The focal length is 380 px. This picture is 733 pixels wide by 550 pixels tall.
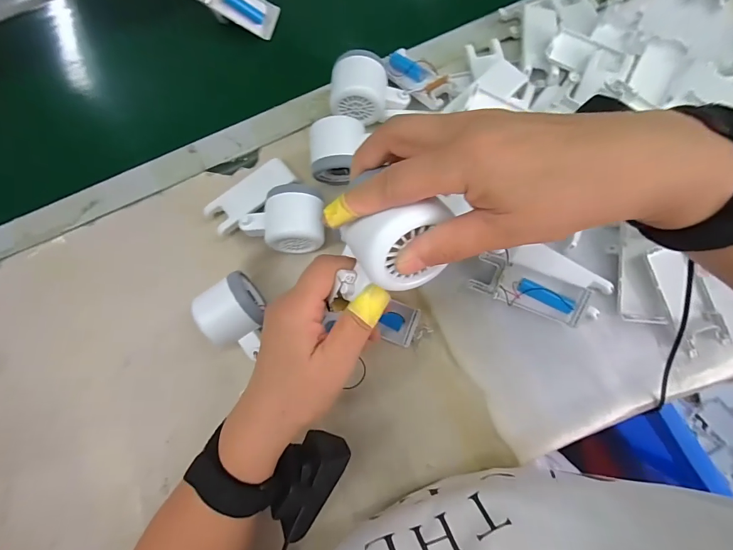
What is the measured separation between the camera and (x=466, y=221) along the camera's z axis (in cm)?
18.7

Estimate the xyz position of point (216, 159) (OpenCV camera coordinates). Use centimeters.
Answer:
(-17.4, -13.4, 42.9)

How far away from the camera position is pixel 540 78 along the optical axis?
418 millimetres

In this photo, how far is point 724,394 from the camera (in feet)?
1.884

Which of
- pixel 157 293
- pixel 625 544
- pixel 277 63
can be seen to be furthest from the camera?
pixel 277 63

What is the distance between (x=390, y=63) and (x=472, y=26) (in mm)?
113

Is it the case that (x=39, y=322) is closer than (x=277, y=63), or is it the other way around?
(x=39, y=322)

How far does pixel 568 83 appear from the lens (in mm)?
378

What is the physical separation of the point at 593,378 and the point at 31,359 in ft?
1.853

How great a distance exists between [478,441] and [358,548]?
159 mm

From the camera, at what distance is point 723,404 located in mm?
573

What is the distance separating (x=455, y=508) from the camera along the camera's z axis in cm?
25.1

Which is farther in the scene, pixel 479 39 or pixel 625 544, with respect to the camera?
pixel 479 39

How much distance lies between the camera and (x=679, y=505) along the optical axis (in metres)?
0.204

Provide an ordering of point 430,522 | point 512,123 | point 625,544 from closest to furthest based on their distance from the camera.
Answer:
point 512,123 → point 625,544 → point 430,522

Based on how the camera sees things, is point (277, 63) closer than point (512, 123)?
No

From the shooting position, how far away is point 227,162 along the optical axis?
16.76 inches

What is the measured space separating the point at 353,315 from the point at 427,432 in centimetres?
19.5

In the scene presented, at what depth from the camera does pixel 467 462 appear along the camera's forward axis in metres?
0.356

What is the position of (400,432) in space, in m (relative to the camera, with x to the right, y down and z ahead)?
(0.032, 0.150, 0.371)

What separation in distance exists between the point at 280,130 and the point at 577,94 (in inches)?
12.54

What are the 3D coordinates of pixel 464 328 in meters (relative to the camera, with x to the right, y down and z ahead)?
(0.102, 0.055, 0.406)

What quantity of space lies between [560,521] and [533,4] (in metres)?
0.502
